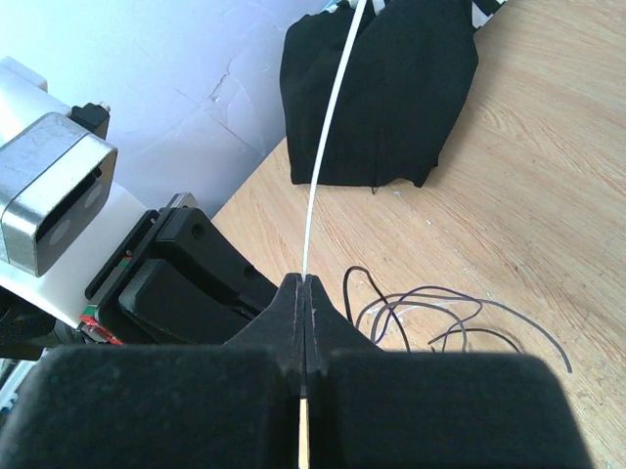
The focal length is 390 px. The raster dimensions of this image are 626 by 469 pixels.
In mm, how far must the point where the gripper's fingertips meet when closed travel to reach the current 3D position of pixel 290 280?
18

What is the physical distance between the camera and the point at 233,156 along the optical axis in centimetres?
79.1

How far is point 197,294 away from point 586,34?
52.7 centimetres

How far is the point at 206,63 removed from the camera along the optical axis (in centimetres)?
65.1

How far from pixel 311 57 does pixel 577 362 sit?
0.485m

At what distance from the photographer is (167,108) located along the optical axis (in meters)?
0.670

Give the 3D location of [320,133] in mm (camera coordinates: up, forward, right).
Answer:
(154, 569, 8)

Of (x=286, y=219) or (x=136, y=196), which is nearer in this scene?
(x=286, y=219)

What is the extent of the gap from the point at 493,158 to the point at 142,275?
428 millimetres

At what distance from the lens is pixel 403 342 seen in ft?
1.436

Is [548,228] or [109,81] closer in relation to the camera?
[548,228]

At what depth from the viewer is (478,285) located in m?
0.410

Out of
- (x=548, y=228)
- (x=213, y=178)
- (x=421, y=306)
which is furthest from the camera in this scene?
(x=213, y=178)

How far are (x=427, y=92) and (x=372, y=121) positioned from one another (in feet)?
0.266

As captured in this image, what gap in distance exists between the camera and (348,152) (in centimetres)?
55.7

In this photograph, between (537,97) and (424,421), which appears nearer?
(424,421)

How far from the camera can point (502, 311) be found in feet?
1.269

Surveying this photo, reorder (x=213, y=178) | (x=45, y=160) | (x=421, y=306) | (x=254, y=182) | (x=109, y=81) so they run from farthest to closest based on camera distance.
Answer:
1. (x=213, y=178)
2. (x=254, y=182)
3. (x=109, y=81)
4. (x=421, y=306)
5. (x=45, y=160)

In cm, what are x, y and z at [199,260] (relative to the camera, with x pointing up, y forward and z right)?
(-1.0, 16.7, -5.1)

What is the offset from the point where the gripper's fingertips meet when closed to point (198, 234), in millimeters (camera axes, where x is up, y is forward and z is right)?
(19, 25, -47)

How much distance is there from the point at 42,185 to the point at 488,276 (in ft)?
1.319

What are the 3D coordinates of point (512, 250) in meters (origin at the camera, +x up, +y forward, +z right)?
(-0.015, 0.403, 0.208)

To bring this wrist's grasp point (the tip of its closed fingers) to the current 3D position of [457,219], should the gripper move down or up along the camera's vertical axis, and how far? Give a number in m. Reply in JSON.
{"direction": "up", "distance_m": 0.039}

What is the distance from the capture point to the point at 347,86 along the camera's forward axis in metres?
0.521

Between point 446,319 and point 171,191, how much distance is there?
59.4 centimetres

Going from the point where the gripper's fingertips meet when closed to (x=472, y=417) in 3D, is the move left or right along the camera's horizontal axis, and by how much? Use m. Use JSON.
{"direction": "right", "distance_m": 0.018}

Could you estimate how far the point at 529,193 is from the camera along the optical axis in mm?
414
